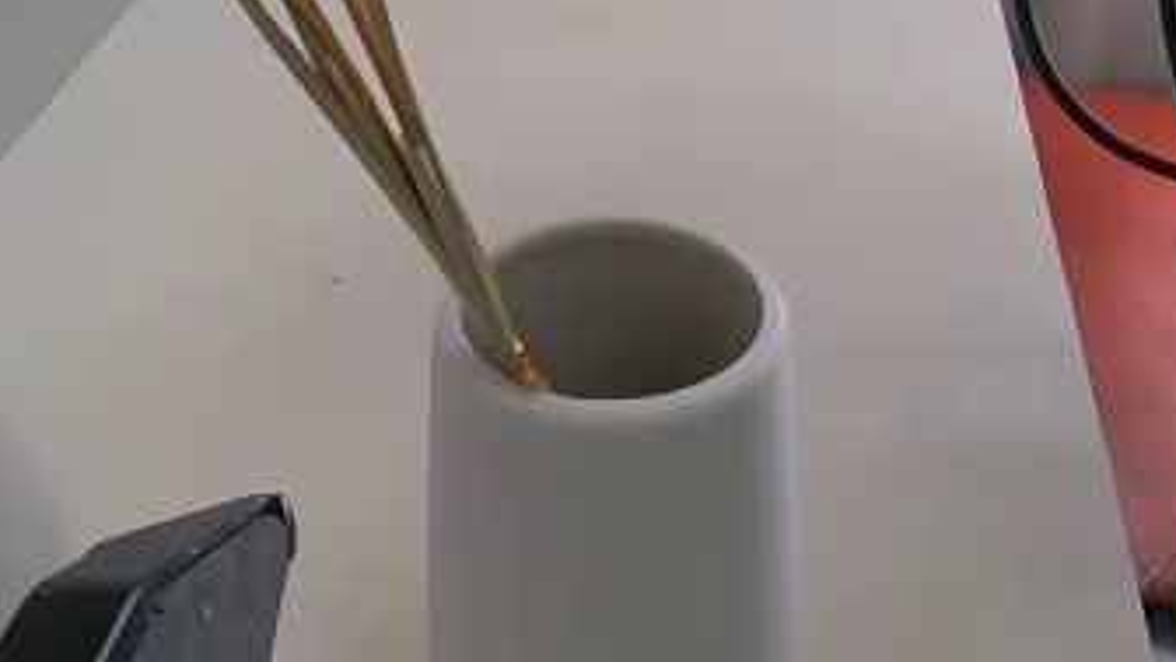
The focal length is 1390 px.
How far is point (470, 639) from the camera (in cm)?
23.3
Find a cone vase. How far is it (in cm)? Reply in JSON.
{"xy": [614, 618], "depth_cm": 22.2}
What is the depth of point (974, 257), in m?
0.460
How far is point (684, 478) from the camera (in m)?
0.210
